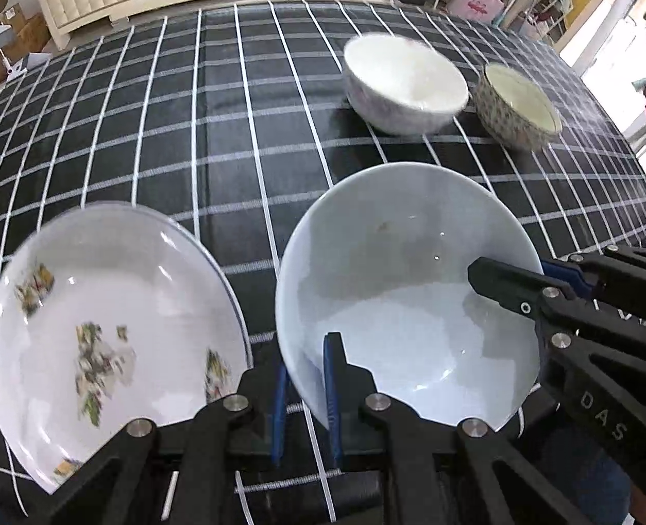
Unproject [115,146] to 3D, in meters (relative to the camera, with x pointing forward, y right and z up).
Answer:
(0.222, -0.184, 0.103)

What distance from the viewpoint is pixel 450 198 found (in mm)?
132

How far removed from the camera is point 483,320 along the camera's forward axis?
0.454ft

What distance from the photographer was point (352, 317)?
141mm

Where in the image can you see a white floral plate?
(105, 324)

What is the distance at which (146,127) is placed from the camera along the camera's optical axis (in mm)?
233

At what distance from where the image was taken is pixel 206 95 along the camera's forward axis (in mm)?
253

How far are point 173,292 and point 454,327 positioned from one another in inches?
5.88

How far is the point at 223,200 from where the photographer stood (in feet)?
0.710

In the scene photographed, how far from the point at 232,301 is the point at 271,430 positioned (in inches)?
3.23

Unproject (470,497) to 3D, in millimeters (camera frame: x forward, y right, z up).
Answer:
(50, 34, -53)

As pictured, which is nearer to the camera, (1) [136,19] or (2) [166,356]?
(2) [166,356]

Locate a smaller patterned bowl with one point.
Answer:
[517, 108]

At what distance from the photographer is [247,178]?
226mm

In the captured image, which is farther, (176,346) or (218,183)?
(218,183)

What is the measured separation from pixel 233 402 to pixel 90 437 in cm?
14.2

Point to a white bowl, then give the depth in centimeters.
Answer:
(404, 82), 26.8 centimeters

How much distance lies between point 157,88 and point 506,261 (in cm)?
33.1

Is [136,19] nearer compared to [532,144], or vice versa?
[532,144]

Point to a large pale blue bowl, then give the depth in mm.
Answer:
[404,299], 148 mm

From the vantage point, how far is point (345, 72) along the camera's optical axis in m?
0.217
